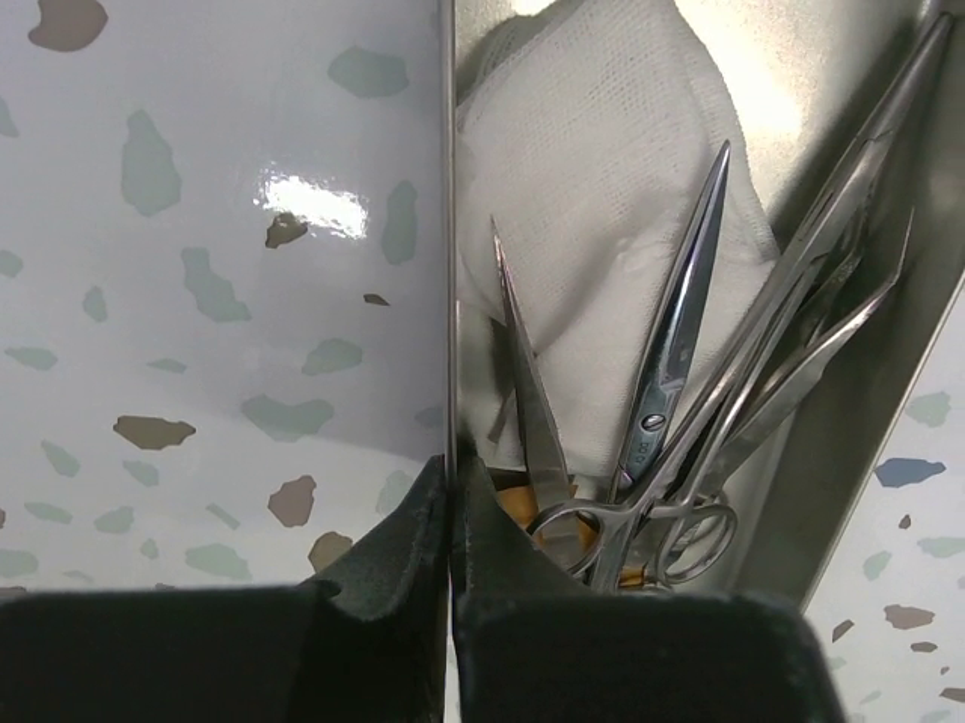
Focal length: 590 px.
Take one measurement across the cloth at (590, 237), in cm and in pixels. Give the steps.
Real size ≈ 6.1 cm
Edge pixels: (458, 239), (771, 235)
Apparent size = √((771 - 458)² + (239 - 235)²) = 313 px
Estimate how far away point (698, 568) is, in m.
0.171
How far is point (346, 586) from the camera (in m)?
0.072
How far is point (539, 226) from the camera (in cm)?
10.5
